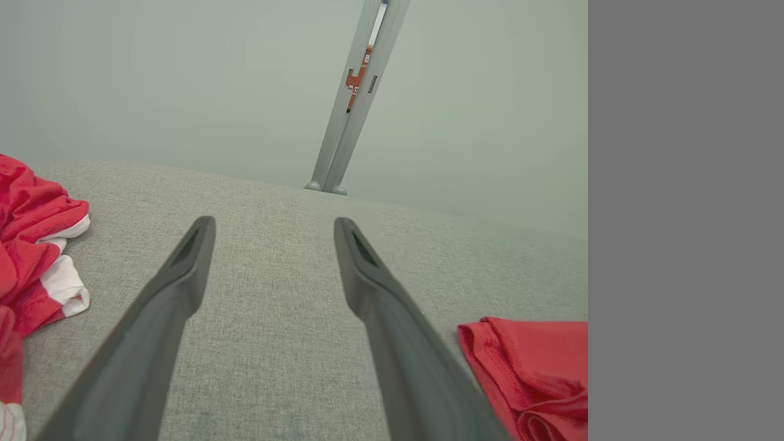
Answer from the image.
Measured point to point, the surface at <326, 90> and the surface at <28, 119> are 64.9 cm apart.
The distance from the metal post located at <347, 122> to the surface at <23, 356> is 65.9 cm.
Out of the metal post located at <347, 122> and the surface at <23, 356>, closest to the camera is the surface at <23, 356>.
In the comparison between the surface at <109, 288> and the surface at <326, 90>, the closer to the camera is the surface at <109, 288>.
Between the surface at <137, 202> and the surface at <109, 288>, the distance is 11.7 cm.
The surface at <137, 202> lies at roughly 29.6 cm from the camera.
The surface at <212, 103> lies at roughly 61.1 cm from the camera.
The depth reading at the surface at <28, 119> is 57.9 cm.
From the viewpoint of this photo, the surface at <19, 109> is 56.4 cm away.
